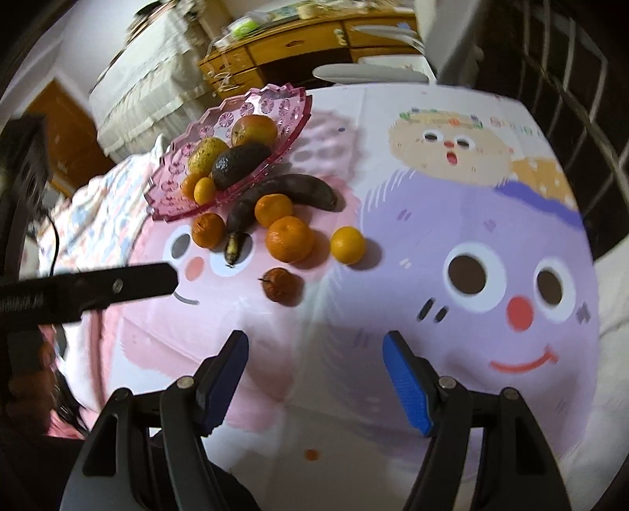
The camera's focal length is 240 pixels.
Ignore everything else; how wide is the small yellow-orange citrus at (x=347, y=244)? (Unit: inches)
1.3in.
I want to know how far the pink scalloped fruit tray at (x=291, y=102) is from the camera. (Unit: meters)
0.288m.
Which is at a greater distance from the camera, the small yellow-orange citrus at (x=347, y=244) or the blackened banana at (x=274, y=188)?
The blackened banana.
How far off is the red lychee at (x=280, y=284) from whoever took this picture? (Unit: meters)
0.214m.
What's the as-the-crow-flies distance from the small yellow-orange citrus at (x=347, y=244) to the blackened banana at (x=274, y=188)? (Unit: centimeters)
11.3cm.
